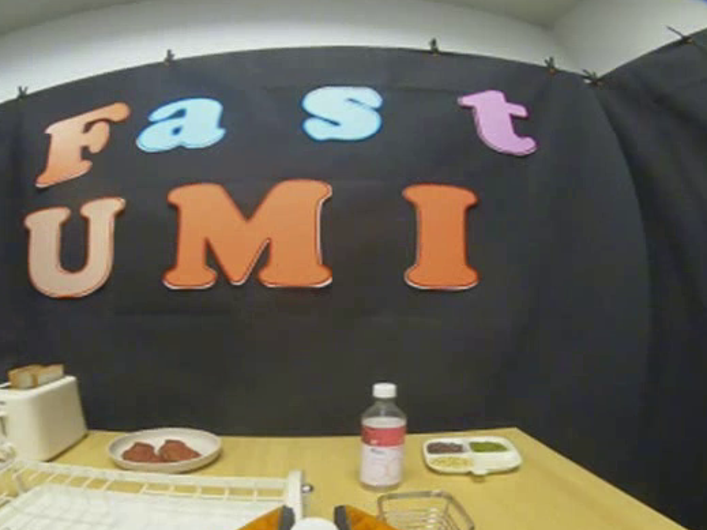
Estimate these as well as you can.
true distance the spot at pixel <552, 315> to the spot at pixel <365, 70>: 703 mm
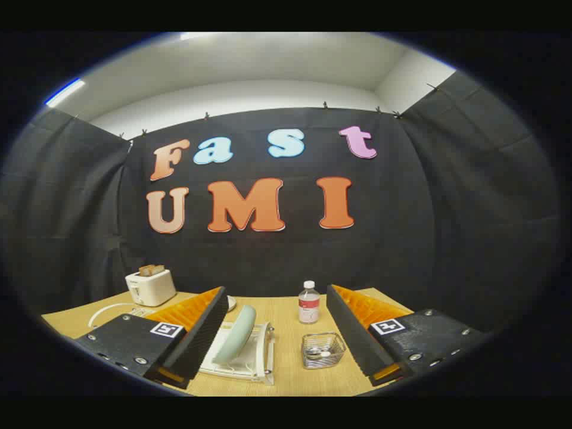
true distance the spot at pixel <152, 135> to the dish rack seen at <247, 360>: 1216 mm
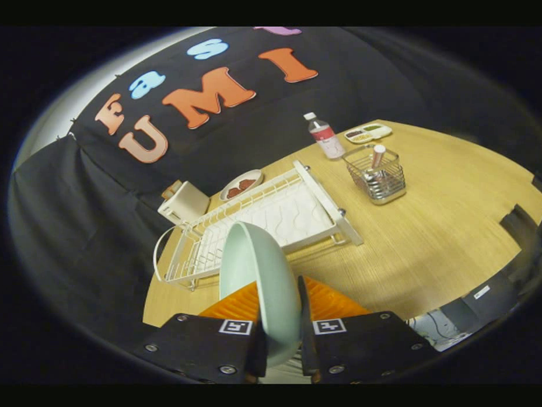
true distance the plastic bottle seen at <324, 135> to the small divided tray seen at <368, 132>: 212 mm
